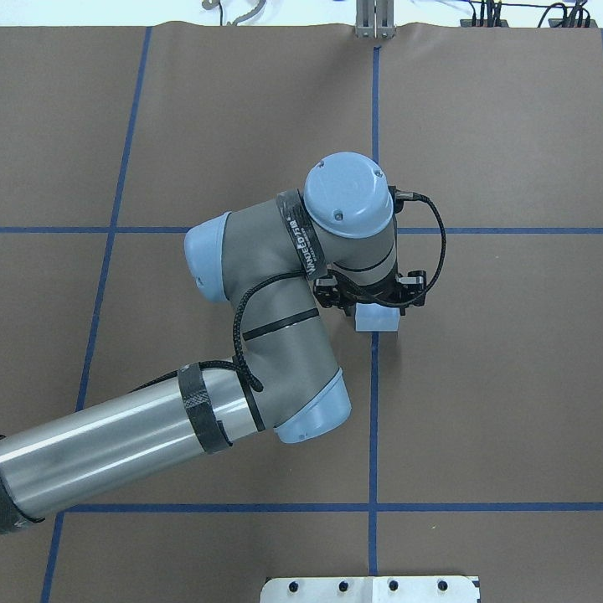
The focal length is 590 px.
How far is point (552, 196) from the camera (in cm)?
92.8
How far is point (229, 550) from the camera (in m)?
0.737
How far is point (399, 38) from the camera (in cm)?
102.4
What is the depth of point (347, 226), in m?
0.516
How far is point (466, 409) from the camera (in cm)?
80.5
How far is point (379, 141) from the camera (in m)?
0.960
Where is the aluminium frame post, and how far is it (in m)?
(374, 18), 0.992 m
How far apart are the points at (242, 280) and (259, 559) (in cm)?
40.1
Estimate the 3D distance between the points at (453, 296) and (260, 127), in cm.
42.7
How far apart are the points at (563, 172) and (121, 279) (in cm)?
70.0
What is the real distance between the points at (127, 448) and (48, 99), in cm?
75.8
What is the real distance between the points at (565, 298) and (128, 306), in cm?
63.9
